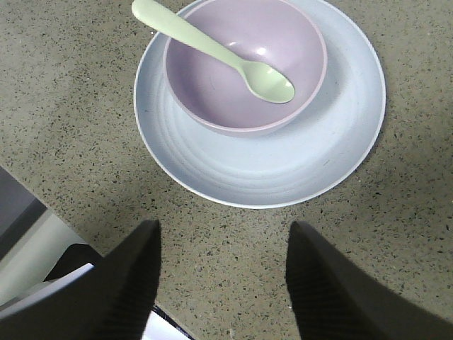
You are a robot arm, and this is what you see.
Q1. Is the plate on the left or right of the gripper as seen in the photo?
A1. right

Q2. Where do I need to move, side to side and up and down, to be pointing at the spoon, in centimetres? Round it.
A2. 4 right, 2 up

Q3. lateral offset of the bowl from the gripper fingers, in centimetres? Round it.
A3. 5 right

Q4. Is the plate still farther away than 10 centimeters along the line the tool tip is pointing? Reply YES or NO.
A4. YES

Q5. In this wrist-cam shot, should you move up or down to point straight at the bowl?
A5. up

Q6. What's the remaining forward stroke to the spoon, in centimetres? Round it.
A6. 22

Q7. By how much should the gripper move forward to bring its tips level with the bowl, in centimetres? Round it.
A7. 25

